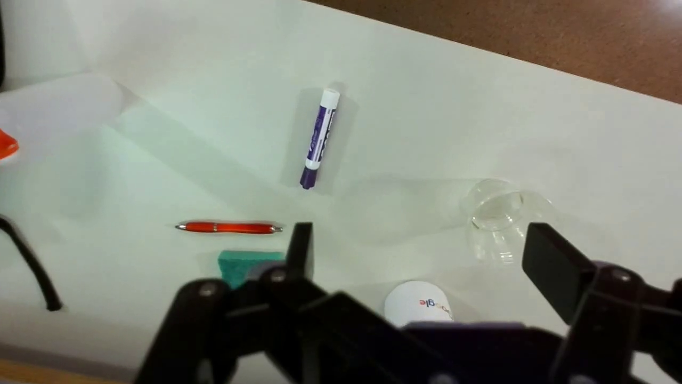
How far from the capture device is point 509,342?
0.090m

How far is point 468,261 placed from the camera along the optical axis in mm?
517

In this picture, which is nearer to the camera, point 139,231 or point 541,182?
point 541,182

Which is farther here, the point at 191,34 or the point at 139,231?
the point at 139,231

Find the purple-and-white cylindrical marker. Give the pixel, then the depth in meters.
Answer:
[319,139], 0.430 meters

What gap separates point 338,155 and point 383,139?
0.183 feet

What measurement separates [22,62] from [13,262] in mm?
282

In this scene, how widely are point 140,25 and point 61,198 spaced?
9.74 inches

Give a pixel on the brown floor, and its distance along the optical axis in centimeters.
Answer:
(479, 24), 109.9 centimeters

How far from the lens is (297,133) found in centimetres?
44.7

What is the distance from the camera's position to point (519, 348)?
0.290ft

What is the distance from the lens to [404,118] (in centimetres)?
43.9

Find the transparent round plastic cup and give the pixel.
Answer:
(501, 216)

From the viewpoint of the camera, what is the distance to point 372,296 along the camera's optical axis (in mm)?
543

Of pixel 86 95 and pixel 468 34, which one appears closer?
pixel 86 95

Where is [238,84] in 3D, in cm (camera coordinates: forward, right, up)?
(42.7, -11.5, 12.0)

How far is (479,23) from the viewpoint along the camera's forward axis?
1.099 m

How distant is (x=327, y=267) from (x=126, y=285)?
0.284 metres

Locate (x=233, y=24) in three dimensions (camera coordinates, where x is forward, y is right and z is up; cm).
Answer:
(40.2, -11.4, 17.4)

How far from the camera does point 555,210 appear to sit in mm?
484
